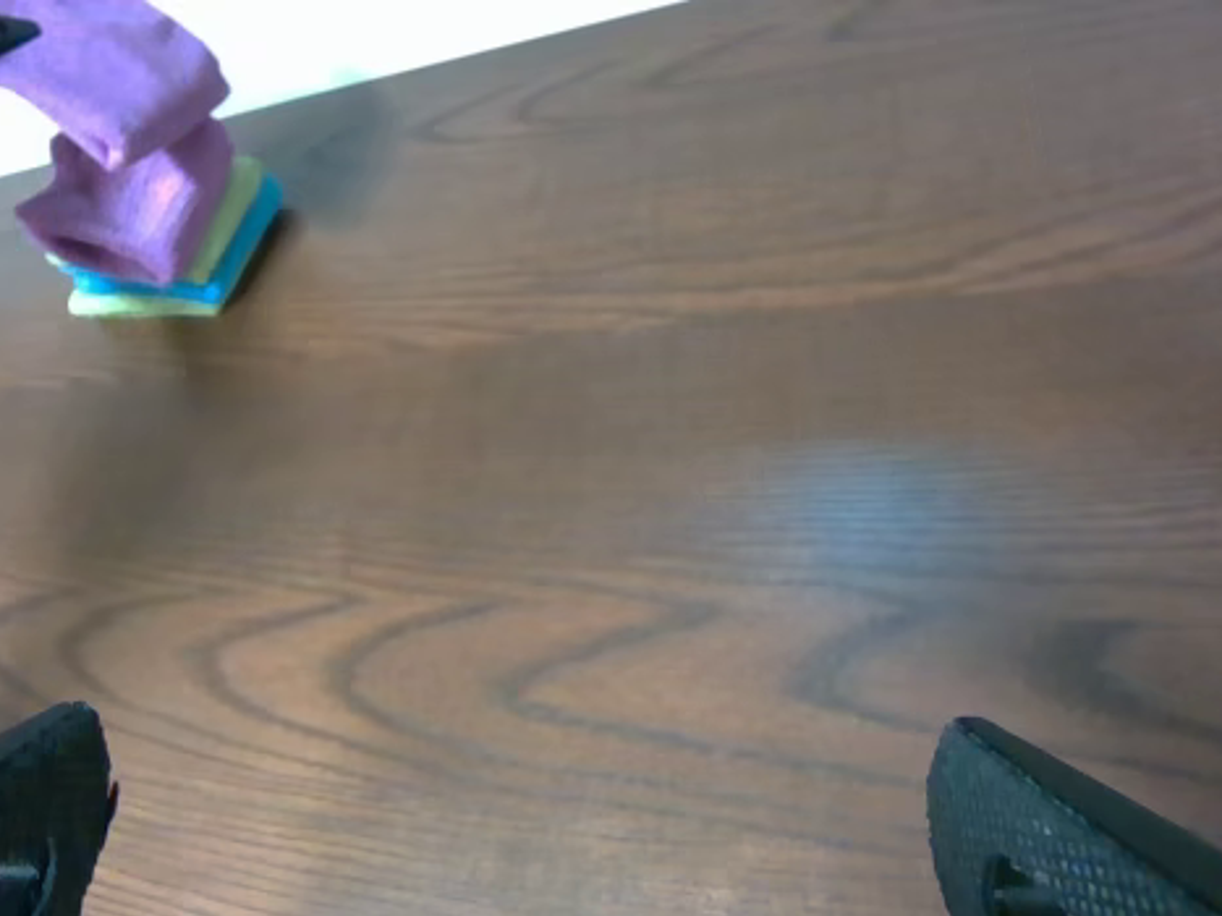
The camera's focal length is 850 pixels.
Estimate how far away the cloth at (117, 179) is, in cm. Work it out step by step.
True span ≈ 12.8 cm
Opposite edges: (53, 149), (207, 222)
Apparent span = √((207 - 53)² + (222 - 149)²) = 170 px
Depth = focal length × true span / apparent span = 850 × 12.8 / 170 = 64.0 cm
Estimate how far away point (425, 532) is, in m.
0.479
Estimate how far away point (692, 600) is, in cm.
40.0
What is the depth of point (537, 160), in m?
0.633
